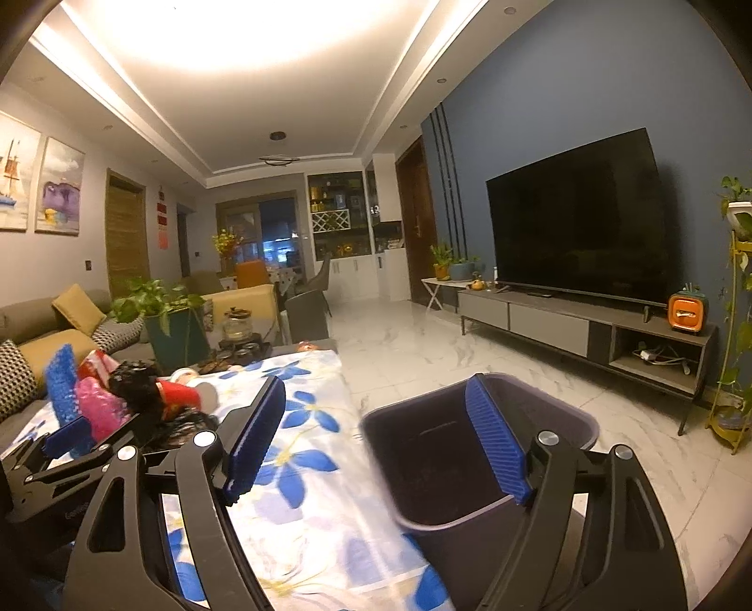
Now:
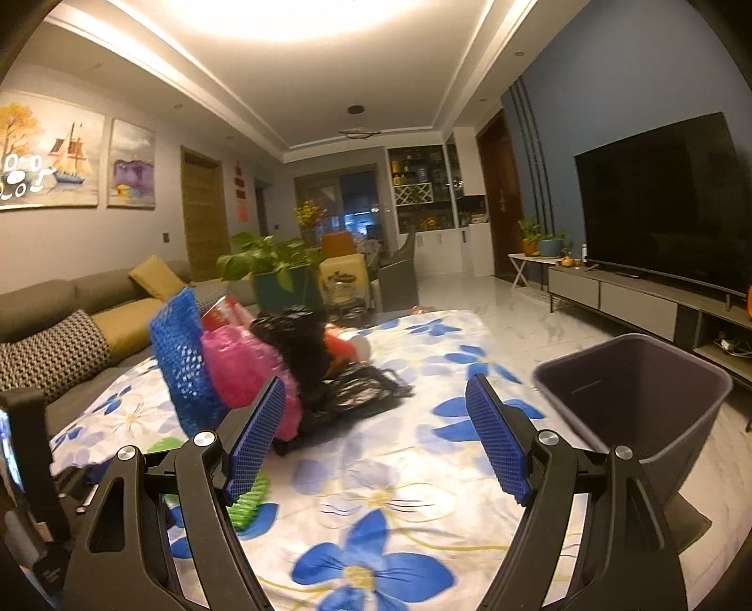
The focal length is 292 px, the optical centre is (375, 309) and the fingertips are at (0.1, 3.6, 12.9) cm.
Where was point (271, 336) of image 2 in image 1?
[119, 387]
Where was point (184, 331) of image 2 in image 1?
[67, 378]
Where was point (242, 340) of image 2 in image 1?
[92, 391]
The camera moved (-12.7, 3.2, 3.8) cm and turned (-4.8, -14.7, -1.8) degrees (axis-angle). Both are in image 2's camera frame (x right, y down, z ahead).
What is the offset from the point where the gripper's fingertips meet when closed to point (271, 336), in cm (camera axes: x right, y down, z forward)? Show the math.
Match in image 1: (119, 387)
Lens distortion: too large to triangulate
Depth by eye: about 25.0 cm
Right of the camera: about -9.4 cm
Down from the camera: about 2.5 cm
Offset = (right, down, depth) - fingertips = (-9.4, 2.5, 25.0) - (0.1, 3.6, 12.9) = (-9.5, -1.1, 12.1) cm
If I closed now, would that point be between the fingertips? no
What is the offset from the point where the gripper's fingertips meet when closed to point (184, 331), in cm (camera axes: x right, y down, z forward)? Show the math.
Match in image 1: (67, 378)
Lens distortion: too large to triangulate
Depth by eye: about 24.6 cm
Right of the camera: about -19.1 cm
Down from the camera: about 2.2 cm
Offset = (right, down, depth) - fingertips = (-19.1, 2.2, 24.6) - (0.1, 3.6, 12.9) = (-19.2, -1.4, 11.7) cm
If I closed now, would that point be between the fingertips? no
